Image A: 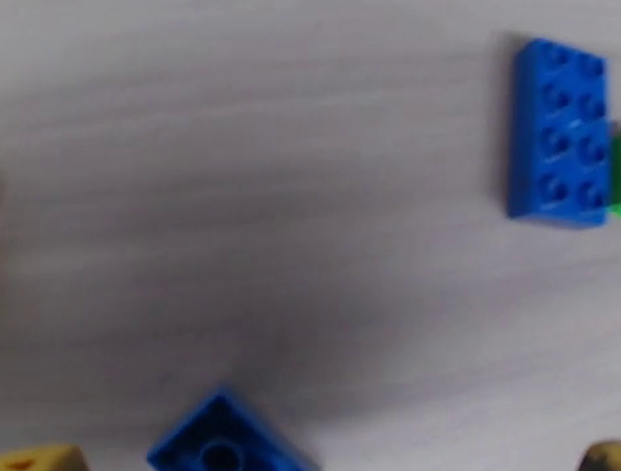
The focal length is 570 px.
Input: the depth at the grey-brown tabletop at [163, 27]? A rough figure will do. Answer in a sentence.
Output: Measured from the camera, the grey-brown tabletop at [163, 27] is 177 mm away.
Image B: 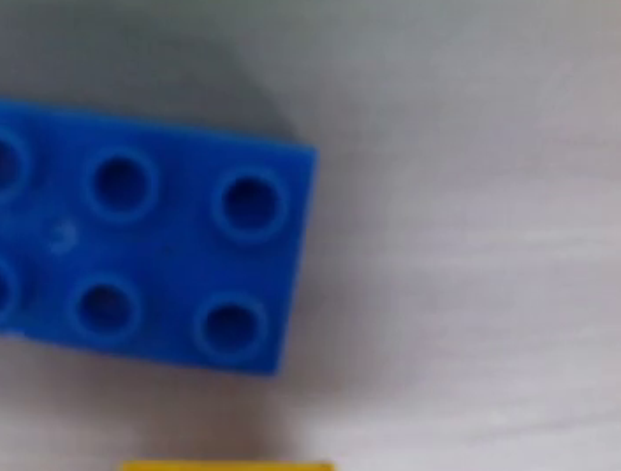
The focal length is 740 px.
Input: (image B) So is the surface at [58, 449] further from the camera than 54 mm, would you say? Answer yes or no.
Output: Yes.
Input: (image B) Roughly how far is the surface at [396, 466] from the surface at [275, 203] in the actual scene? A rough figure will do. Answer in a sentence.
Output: distance from the surface at [396, 466] to the surface at [275, 203] is roughly 59 mm
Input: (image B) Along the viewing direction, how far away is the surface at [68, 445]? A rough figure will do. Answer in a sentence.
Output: The surface at [68, 445] sits 116 mm from the camera.
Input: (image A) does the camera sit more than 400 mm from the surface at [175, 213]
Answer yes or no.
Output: No.
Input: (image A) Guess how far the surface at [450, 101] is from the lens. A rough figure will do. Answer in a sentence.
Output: Relative to the camera, the surface at [450, 101] sits at a depth of 188 mm.
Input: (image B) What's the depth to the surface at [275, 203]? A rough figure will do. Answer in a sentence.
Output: The z-distance from the camera to the surface at [275, 203] is 92 mm.
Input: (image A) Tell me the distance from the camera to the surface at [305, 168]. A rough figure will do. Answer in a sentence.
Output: The depth of the surface at [305, 168] is 180 mm.
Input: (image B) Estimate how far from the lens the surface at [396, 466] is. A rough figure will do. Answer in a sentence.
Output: The z-distance from the camera to the surface at [396, 466] is 125 mm.
